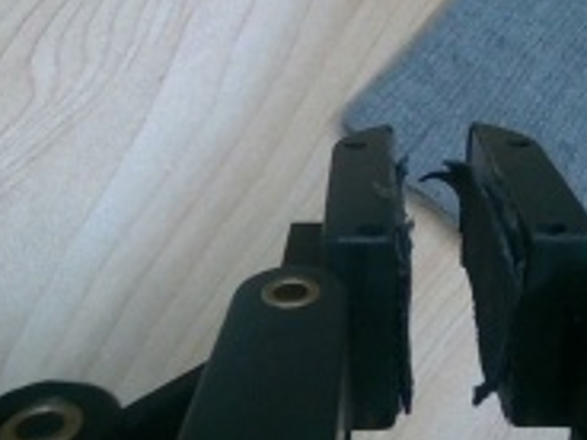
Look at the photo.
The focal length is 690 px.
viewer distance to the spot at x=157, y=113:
209 mm.
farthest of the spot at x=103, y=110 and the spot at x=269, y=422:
The spot at x=103, y=110.
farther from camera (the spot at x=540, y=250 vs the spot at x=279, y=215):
The spot at x=279, y=215.
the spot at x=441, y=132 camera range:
202 mm.
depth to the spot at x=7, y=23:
217 mm.
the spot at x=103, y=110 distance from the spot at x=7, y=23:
41 mm.
